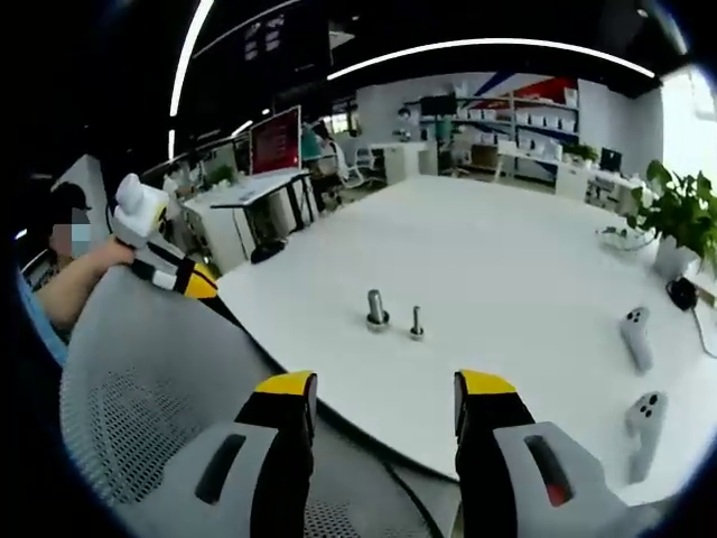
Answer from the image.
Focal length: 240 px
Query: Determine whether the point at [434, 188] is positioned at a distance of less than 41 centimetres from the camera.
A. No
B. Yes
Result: A. No
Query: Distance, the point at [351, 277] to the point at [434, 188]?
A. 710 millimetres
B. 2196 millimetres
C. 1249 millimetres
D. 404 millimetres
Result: A. 710 millimetres
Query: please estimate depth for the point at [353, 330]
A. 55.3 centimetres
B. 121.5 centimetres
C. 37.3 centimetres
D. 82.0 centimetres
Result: C. 37.3 centimetres
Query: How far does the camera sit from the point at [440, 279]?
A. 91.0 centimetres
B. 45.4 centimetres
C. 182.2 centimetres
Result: B. 45.4 centimetres
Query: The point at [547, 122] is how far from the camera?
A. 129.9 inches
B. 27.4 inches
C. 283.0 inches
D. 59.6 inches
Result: A. 129.9 inches
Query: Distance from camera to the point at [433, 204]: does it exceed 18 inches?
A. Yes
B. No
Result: A. Yes
